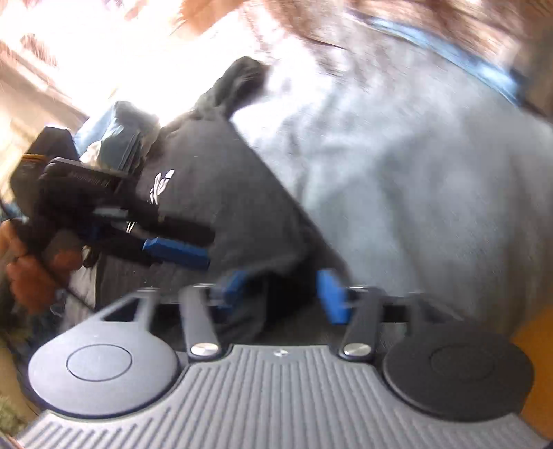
Where along the depth axis is the surface at <456, 149>, counting from the camera?
7.5 in

So how far away from us is the surface at <149, 317> in this picture?
2.7 in

Of the two, the surface at <457, 137> and the surface at <130, 120>, which is closest to the camera?
The surface at <457, 137>

Need depth of the surface at <450, 287> from the camera.
6.3 in

Does the camera see the surface at <499, 171> from a shorter distance than the surface at <122, 274>? True or false?
True

Now find how far the surface at <450, 287> is from the surface at <122, 274>.
20.9 in

From the surface at <457, 137>, how far is the surface at <130, 120>?
29.8 in

